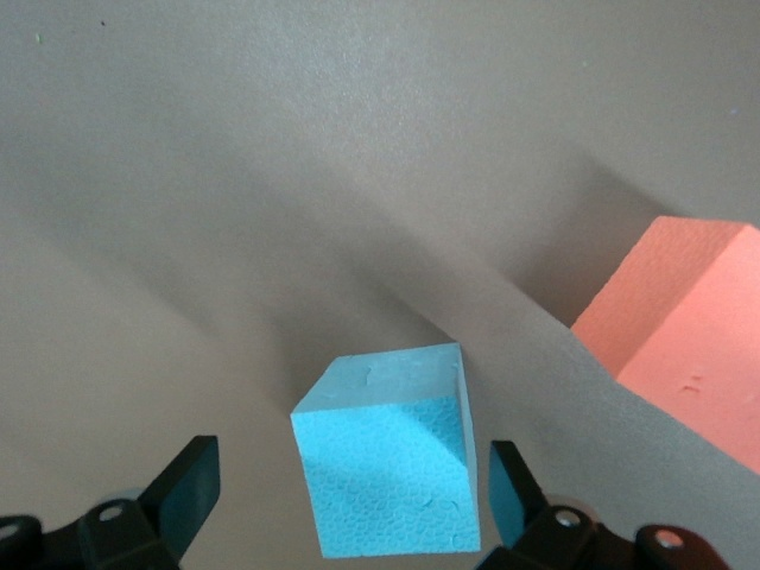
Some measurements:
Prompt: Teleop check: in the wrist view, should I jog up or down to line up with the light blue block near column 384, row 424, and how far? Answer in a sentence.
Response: The up/down move of the end effector in its own frame that lines it up with the light blue block near column 384, row 424 is 1.8cm up.

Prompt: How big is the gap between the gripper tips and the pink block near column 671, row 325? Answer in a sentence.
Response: The separation between the fingertips and the pink block near column 671, row 325 measures 11.3cm.

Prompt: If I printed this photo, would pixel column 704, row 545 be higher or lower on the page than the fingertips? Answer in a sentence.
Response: In the photo, pixel column 704, row 545 appears lower than the fingertips.

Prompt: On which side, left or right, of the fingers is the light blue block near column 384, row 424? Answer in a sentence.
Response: In this image, the light blue block near column 384, row 424 sits on the gripper's right.

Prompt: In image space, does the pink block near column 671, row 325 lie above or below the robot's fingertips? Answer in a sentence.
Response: In the camera image, the pink block near column 671, row 325 is above the robot's fingertips.

